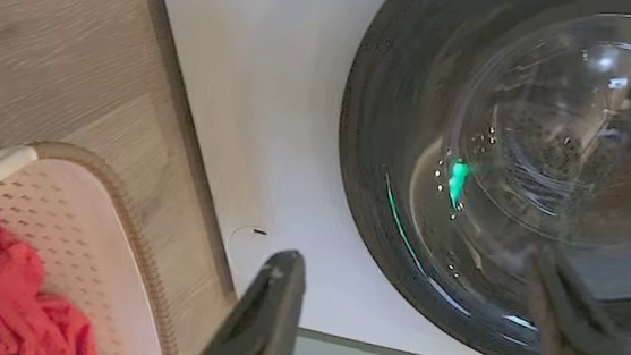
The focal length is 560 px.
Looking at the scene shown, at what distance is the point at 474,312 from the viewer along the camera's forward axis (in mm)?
578

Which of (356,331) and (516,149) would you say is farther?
(356,331)

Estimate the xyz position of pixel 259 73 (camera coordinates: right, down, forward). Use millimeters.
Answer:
(-55, -107, 597)

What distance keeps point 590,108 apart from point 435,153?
151mm

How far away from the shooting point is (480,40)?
463 millimetres

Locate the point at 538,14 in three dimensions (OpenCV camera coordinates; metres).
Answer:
(0.181, -0.135, 0.432)

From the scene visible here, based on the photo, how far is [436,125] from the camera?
51.8 cm

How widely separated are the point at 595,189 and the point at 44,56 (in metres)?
0.517

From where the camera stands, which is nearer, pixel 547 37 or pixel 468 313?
pixel 547 37

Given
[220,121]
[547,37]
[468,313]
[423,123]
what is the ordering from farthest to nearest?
1. [220,121]
2. [468,313]
3. [423,123]
4. [547,37]

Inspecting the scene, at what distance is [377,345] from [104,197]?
43.5 cm

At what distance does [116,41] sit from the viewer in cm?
60.6

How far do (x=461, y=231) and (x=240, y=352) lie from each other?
1.658ft

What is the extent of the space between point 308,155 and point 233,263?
0.241 meters

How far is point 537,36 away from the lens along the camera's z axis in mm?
449

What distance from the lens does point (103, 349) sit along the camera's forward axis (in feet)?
1.671

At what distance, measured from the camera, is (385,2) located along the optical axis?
18.31 inches

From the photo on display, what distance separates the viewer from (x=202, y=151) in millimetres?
702

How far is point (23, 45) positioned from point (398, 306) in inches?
18.16

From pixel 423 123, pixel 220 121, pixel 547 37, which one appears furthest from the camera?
pixel 220 121

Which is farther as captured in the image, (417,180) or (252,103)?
(252,103)

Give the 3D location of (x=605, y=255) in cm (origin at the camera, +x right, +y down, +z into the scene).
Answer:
(29.3, 8.0, 52.1)

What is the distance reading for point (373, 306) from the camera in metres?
0.695
